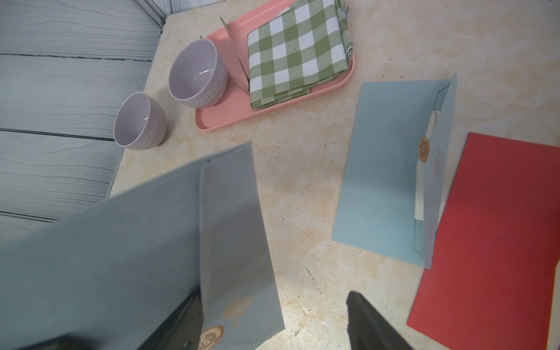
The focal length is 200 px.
[request] Work out how long the light blue envelope seen at (376, 224) is. [mm]
[reply] 218
[request] Tell me which of the light blue envelope seen at (376, 224) and the pink tray seen at (232, 110) is more distant from the lens.
[reply] pink tray
